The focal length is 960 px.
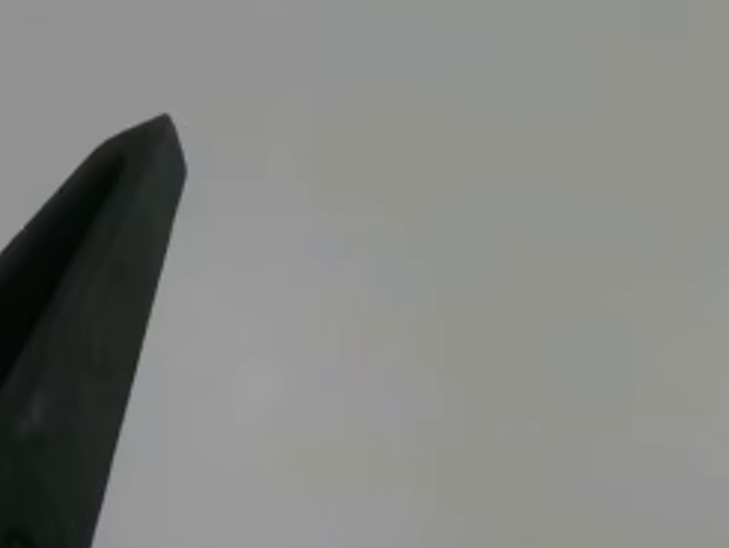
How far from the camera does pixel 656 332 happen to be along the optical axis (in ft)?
0.903

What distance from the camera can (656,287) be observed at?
0.286 m

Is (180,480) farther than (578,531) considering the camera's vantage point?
Yes

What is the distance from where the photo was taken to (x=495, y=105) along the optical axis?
35.0 centimetres

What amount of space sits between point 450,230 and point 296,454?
0.090m

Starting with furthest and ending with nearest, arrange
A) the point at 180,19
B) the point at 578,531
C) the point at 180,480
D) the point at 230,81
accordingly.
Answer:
the point at 180,19 > the point at 230,81 > the point at 180,480 > the point at 578,531

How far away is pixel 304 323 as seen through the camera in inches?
11.46

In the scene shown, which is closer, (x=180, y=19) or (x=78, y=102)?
(x=78, y=102)

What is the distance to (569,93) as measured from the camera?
35.0 centimetres

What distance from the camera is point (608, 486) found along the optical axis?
0.246m

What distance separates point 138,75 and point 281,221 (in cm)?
10.3

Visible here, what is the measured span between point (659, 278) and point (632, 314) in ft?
0.055

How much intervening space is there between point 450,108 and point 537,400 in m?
0.130

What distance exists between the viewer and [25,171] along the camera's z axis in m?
0.347

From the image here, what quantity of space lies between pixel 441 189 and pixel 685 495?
0.130 meters

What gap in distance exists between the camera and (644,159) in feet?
1.060

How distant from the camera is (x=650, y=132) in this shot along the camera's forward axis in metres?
0.333

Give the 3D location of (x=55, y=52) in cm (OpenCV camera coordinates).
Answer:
(-12.1, -8.9, 39.3)

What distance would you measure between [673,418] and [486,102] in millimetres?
144

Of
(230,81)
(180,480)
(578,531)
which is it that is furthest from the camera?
(230,81)

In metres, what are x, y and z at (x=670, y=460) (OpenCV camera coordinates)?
(0.081, 0.049, 0.248)

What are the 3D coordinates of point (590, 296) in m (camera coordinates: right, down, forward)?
(0.069, 0.007, 0.286)
